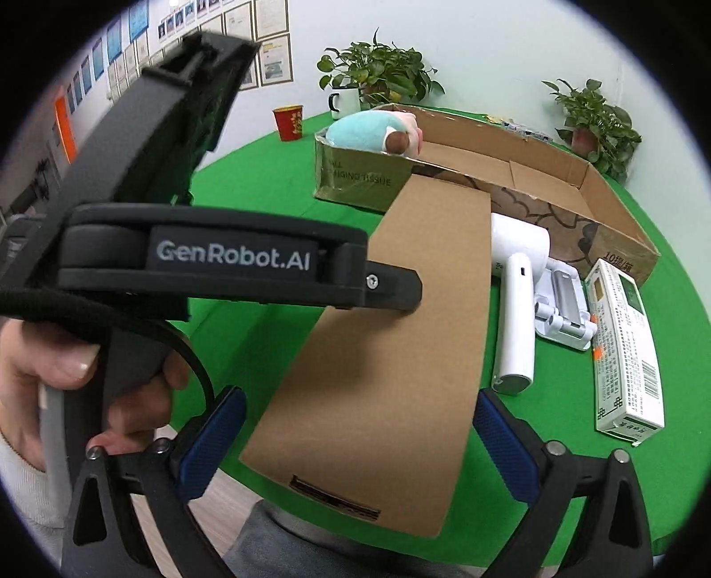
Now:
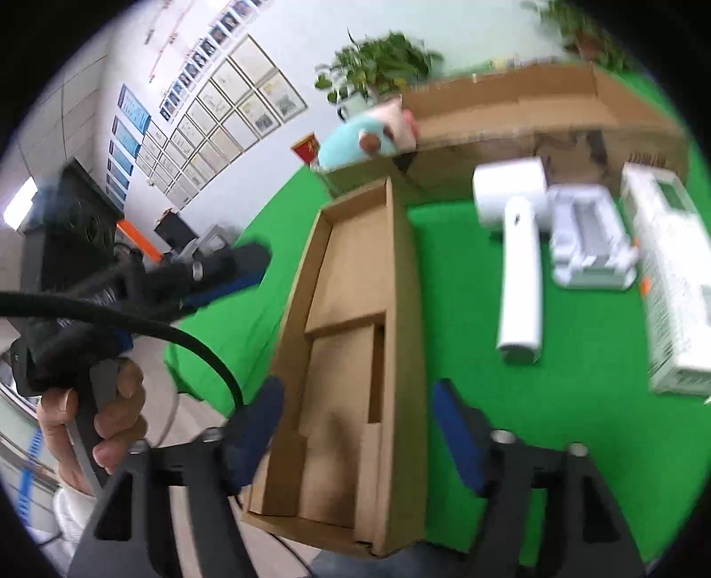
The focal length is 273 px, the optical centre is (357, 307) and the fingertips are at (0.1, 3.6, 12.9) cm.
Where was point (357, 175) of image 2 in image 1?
[369, 165]
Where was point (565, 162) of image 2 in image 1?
[559, 237]
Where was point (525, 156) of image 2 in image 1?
[529, 219]
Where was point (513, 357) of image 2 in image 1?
[505, 385]
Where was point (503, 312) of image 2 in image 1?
[509, 347]
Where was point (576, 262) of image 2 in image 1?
[557, 321]
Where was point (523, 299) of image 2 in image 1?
[525, 341]
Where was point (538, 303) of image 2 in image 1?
[533, 346]
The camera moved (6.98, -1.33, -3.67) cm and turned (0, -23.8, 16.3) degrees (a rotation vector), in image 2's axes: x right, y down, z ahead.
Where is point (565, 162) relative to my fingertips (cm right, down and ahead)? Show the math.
In image 1: (559, 237)
Lens distortion: noticeable, but triangulation still works here
With the camera's turn undone = (559, 237) rotated by (0, 23.8, -16.3) degrees = (776, 90)
Disparity in x = 776 - 565 = 211 px
Pixels from centre = 776 - 357 = 419 px
Depth = (focal length * move right - pixels from centre * move ahead) / disparity = (273 * 6.98 - 419 * (-3.67)) / 211 = (1905.54 - (-1537.73)) / 211 = 3443.27 / 211 = 16.3 cm
Right of the camera ≈ 18.5 cm
Down from the camera ≈ -12.8 cm
Offset = (right, down, depth) - fingertips = (18.5, -12.8, 16.3) - (0.1, 3.6, 12.9) = (18.4, -16.4, 3.4) cm
Between the fingers? no
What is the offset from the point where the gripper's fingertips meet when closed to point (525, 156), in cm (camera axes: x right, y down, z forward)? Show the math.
In image 1: (529, 219)
Lens distortion: noticeable, but triangulation still works here
With the camera's turn undone = (529, 219) rotated by (0, 23.8, -16.3) degrees = (701, 92)
Disparity in x = 701 - 525 = 176 px
Pixels from centre = 701 - 357 = 344 px
Depth = (focal length * move right - pixels from centre * move ahead) / disparity = (273 * 6.98 - 344 * (-3.67)) / 176 = (1905.54 - (-1262.48)) / 176 = 3168.02 / 176 = 18.0 cm
Right of the camera ≈ 14.8 cm
Down from the camera ≈ -13.3 cm
Offset = (right, down, depth) - fingertips = (14.8, -13.3, 18.0) - (0.1, 3.6, 12.9) = (14.7, -16.9, 5.1) cm
Between the fingers? no
